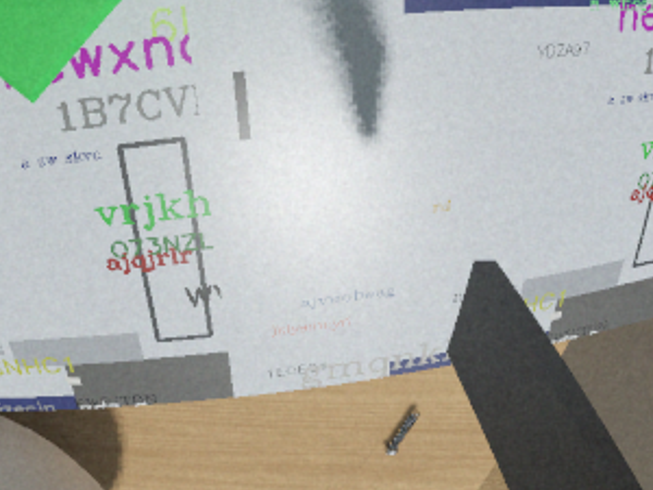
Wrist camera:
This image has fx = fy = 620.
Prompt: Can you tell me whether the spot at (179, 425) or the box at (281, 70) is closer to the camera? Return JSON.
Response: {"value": "box at (281, 70)"}

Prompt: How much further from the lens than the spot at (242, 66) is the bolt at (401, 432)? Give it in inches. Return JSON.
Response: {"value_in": 6.1}

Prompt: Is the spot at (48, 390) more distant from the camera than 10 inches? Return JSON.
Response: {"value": false}

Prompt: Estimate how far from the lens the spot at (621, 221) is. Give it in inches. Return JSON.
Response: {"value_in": 5.8}

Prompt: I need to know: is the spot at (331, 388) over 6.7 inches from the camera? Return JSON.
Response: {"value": true}

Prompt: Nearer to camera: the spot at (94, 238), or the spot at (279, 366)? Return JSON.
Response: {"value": "spot at (94, 238)"}

